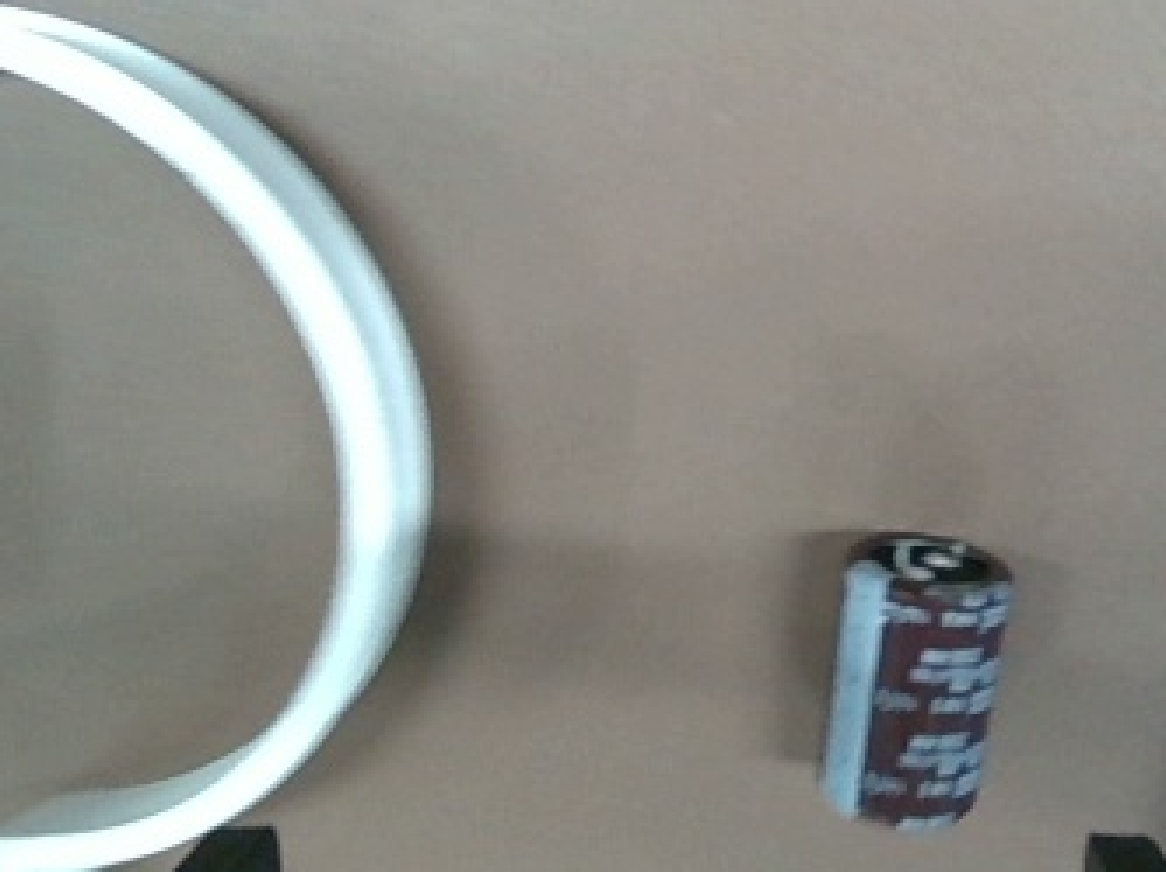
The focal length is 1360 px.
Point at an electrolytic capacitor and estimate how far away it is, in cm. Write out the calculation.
Location: (922, 597)
Edges: (901, 828), (934, 536)
Size in the image = √((934 − 901)² + (828 − 536)²) = 294 px
Physical size ≈ 5.2 cm
Distance from the camera = focal length × physical size / size in the image = 1360 × 5.2 / 294 = 24.1 cm
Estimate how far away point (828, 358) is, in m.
0.25
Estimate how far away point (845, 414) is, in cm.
25.3
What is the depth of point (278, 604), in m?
0.27
